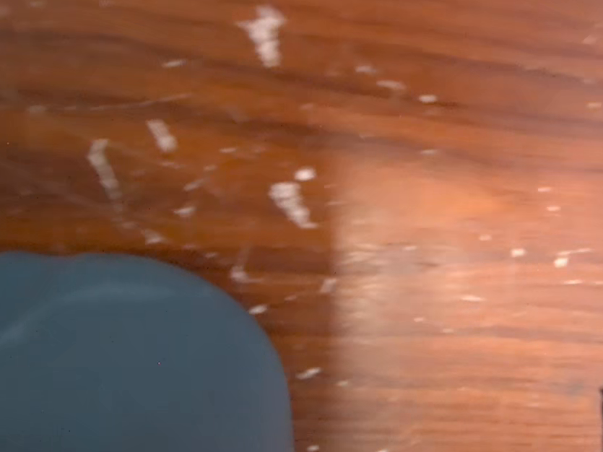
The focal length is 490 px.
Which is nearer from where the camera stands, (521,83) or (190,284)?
(521,83)

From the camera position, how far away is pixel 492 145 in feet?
0.363

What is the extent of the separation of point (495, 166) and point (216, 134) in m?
0.067

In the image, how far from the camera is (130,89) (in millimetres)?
111

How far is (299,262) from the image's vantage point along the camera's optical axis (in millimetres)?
130

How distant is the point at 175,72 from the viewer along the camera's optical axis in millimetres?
109

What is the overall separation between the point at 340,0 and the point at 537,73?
4.8 cm

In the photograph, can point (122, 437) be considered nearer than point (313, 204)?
Yes

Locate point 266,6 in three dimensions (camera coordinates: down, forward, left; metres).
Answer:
(-0.044, 0.101, 0.007)

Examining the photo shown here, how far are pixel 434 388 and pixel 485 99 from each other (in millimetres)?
82

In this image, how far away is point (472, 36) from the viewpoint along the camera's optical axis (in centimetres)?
10.0

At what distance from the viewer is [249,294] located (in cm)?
13.5

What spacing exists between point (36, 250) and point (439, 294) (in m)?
0.100

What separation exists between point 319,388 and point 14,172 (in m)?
0.092

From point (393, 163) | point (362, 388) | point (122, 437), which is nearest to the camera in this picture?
point (122, 437)

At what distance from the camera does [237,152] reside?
0.384ft

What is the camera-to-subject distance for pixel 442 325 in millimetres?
135

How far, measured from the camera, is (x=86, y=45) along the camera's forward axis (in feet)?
0.353

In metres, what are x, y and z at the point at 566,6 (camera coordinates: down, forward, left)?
(-0.045, 0.094, -0.059)

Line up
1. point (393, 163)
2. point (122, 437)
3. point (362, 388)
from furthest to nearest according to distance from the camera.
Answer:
point (362, 388) > point (393, 163) > point (122, 437)

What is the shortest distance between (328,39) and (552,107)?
0.180 feet

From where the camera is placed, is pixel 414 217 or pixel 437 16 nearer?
pixel 437 16

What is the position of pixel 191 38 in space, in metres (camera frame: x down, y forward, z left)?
(-0.038, 0.105, 0.023)
